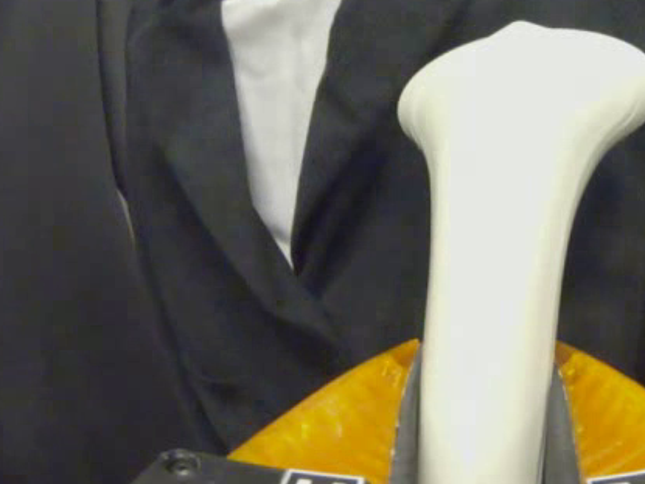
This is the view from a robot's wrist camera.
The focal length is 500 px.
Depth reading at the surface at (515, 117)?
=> Maybe 4.9 in.
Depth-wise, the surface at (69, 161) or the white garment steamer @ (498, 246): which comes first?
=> Closer: the white garment steamer @ (498, 246)
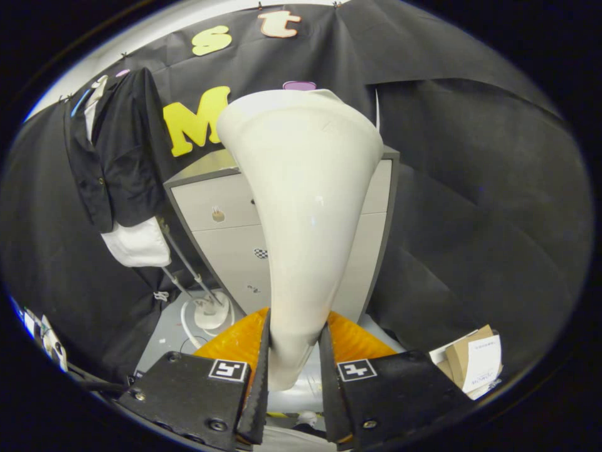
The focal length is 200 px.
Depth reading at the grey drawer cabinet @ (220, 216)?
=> Maybe 17.0 in.
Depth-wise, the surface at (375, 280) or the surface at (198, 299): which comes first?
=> Closer: the surface at (375, 280)
